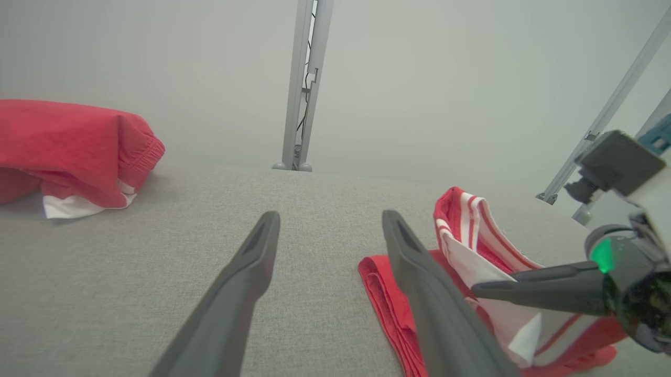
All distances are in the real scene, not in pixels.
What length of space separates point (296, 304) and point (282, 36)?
22.16 inches

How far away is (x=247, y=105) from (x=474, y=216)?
583 millimetres

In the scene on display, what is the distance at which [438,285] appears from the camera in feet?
0.225

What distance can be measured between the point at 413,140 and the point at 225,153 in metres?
0.544

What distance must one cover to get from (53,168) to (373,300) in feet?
1.039

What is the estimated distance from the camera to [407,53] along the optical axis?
64.9 cm

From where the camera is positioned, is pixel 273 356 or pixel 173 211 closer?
pixel 273 356

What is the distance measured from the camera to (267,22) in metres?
0.556

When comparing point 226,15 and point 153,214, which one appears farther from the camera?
point 226,15

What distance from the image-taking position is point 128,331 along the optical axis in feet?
0.600

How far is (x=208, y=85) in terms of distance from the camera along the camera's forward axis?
0.603 metres

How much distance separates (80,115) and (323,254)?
0.887 feet

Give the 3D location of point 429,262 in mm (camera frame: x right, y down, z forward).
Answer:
(28, 24, 76)

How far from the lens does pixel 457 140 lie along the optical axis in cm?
80.9

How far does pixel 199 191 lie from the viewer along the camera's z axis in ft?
1.135

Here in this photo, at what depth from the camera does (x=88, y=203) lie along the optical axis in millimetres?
263

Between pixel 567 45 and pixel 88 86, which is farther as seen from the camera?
pixel 567 45

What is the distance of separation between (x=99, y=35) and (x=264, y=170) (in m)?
0.468

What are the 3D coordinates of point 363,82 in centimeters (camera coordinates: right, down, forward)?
(7.4, -25.7, 67.4)

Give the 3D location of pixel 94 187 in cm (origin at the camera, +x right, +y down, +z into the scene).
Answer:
(-24.0, 0.5, 25.2)

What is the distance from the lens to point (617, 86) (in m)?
0.786

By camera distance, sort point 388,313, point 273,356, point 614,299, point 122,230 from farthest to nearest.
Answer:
point 122,230 > point 388,313 > point 273,356 > point 614,299

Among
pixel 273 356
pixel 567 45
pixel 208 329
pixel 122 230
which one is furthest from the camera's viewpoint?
pixel 567 45
